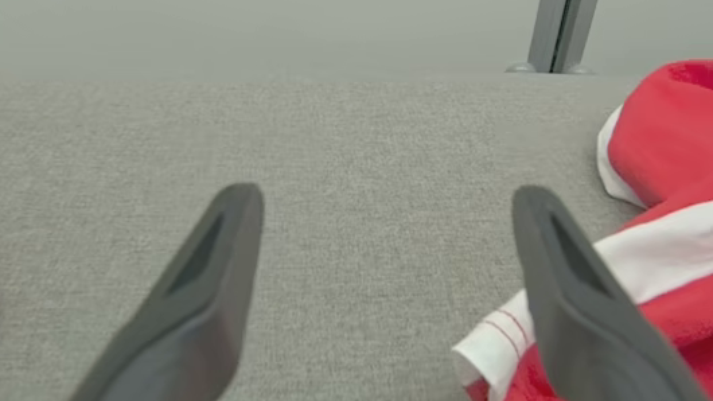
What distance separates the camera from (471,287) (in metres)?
0.24

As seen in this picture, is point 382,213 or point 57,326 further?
point 382,213

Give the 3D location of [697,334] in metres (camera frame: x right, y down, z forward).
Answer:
(0.106, 0.042, 0.201)

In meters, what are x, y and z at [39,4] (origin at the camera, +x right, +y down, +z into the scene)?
(-0.320, -0.199, 0.680)

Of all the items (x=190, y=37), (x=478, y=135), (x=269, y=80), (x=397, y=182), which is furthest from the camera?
(x=190, y=37)

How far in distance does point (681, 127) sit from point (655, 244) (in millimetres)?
100

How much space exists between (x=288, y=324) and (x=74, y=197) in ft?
0.39

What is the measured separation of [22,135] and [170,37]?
403 mm

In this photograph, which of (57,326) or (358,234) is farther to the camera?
(358,234)

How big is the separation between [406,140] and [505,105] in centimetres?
7.9

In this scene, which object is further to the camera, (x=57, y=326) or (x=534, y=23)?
(x=534, y=23)

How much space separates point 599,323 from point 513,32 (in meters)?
0.68

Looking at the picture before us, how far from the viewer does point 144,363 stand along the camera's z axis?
0.251 ft

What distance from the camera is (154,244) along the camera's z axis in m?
0.26

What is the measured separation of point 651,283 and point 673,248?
1.4 cm

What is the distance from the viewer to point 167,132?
334mm

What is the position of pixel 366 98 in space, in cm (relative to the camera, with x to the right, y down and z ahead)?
(0.6, -5.8, 37.9)

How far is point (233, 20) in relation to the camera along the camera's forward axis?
2.283 feet

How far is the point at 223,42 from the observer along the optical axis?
2.331 feet

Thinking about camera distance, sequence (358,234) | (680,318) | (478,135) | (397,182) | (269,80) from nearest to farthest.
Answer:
1. (680,318)
2. (358,234)
3. (397,182)
4. (478,135)
5. (269,80)

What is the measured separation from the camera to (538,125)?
0.35 m

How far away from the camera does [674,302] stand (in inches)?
8.07

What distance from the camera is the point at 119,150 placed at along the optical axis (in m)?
0.32
